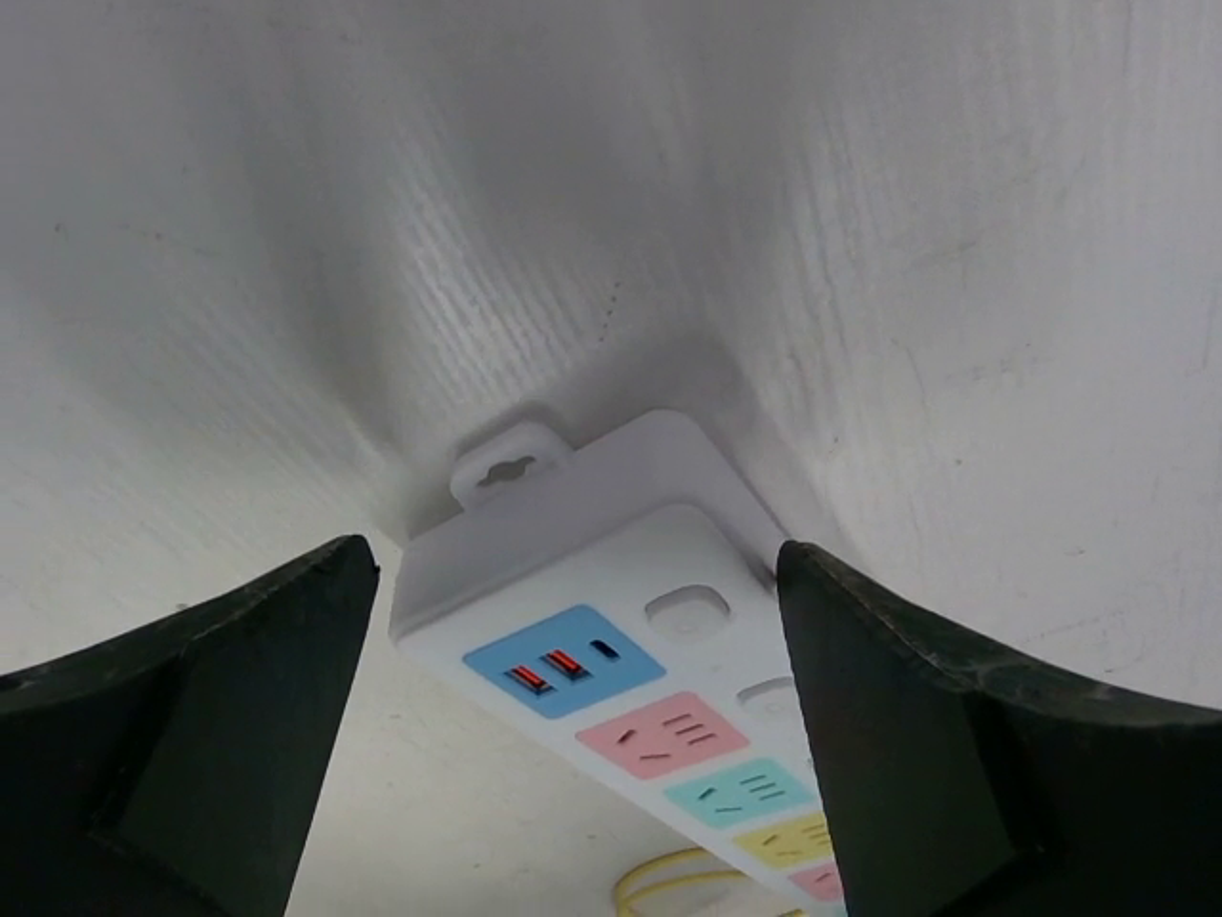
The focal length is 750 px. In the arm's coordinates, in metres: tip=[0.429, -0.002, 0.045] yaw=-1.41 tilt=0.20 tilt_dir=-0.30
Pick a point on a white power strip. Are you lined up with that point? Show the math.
White power strip: pixel (596, 600)
Going straight down, the gripper lands at: (569, 550)
Offset right in the image: about 0.004 m
Offset up in the image: about -0.011 m
Image right, in the arm's axes = (cos(yaw), sin(yaw)) = (cos(-1.41), sin(-1.41)) = (0.160, -0.987)
Image up, in the arm's axes = (-sin(yaw), cos(yaw)) = (0.987, 0.160)
Move = offset right * image right + offset up * image up = 0.004 * (0.160, -0.987) + (-0.011) * (0.987, 0.160) = (-0.010, -0.006) m
New position = tip + move = (0.429, -0.002) + (-0.010, -0.006) = (0.419, -0.008) m
Distance to move = sqrt((-0.010)^2 + (-0.006)^2) = 0.012 m
Lined up (within 0.02 m)? 0.012 < 0.02, so yes
